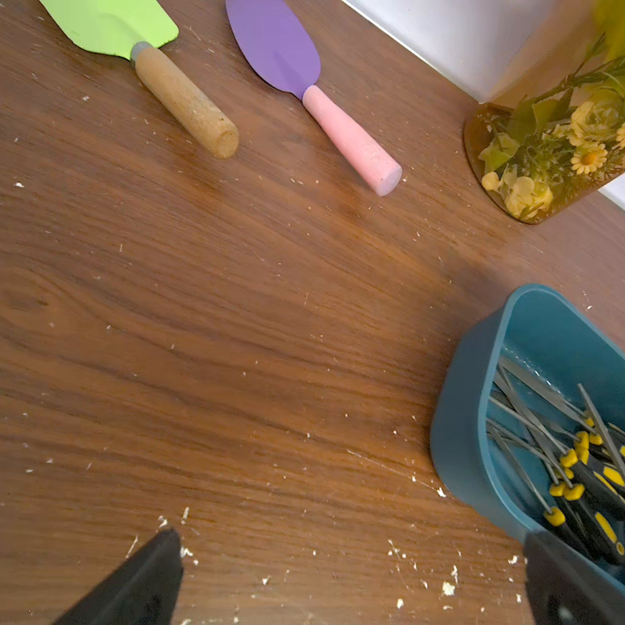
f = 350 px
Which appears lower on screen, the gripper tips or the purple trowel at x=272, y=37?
the gripper tips
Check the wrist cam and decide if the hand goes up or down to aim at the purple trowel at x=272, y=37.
up
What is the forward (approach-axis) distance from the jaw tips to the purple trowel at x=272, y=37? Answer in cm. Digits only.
30.8
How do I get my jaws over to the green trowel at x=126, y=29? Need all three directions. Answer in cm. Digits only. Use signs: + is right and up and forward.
[-15.2, 15.7, 24.3]
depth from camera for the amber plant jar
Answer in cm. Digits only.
27.6
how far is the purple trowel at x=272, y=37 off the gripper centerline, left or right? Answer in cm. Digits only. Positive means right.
-6.3
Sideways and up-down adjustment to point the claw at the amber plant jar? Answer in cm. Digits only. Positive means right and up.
[20.5, 12.8]
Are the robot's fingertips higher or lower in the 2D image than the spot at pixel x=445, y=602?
higher
